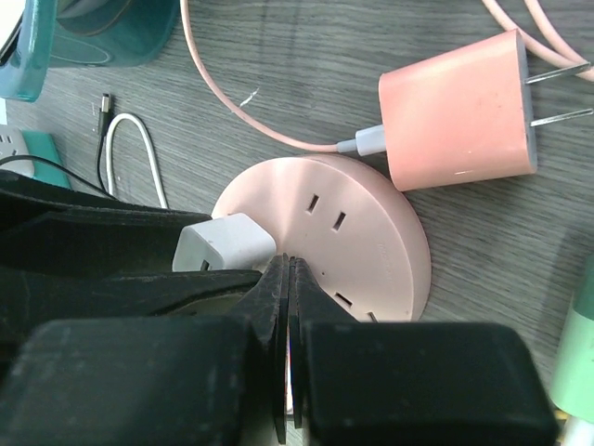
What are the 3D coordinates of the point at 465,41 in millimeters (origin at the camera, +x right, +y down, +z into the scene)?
(60, -65, 129)

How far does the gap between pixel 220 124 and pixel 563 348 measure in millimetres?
190

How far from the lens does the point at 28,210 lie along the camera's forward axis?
3.69 inches

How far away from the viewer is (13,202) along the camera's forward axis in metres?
0.090

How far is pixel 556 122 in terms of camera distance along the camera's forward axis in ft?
0.382

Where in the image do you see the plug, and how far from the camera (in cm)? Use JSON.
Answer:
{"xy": [223, 244], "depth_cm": 13.2}

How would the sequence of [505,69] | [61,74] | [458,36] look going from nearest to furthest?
[505,69] < [458,36] < [61,74]

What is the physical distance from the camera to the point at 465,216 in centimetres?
13.8

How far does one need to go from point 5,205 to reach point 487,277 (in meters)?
0.154

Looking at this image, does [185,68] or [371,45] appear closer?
[371,45]

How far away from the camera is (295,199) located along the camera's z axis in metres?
0.145

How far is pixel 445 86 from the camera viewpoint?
0.110 meters

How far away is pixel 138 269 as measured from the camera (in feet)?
0.434

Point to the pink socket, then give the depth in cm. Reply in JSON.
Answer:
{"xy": [362, 233], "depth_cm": 13.2}

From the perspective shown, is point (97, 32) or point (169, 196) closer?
point (97, 32)

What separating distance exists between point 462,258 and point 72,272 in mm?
137

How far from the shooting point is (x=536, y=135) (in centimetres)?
12.0

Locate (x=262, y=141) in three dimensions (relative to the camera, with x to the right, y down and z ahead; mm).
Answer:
(-20, -44, 196)
